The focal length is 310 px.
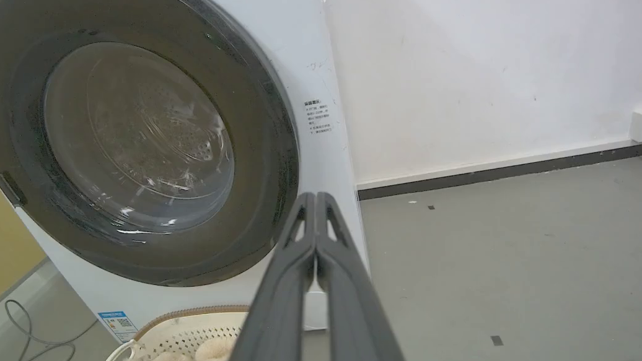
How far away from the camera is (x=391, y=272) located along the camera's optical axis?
2.514 feet

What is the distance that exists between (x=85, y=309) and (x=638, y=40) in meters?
1.76

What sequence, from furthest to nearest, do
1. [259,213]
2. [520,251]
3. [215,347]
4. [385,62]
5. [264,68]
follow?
[385,62] → [520,251] → [215,347] → [259,213] → [264,68]

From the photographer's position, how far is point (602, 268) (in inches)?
25.55

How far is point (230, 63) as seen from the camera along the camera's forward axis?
1.151 ft

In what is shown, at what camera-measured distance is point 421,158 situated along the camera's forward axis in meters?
0.99

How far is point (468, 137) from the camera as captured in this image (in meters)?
0.95

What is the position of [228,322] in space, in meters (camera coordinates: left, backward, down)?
(0.179, -0.576, 0.274)

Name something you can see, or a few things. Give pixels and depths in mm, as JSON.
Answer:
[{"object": "white wall", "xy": [503, 57], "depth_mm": 842}, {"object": "dark skirting strip", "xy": [535, 165], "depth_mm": 979}]

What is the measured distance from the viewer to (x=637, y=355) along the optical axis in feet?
1.60

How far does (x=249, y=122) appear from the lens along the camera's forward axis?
391 millimetres

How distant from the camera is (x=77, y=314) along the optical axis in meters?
0.87

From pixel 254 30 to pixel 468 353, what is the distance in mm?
641

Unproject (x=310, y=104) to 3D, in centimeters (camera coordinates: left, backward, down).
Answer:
(1.4, -40.6, -10.1)

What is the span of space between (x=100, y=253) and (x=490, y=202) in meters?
0.98

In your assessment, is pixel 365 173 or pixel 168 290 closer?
pixel 168 290

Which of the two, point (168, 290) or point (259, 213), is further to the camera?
point (168, 290)

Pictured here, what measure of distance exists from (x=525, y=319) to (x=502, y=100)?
23.72 inches
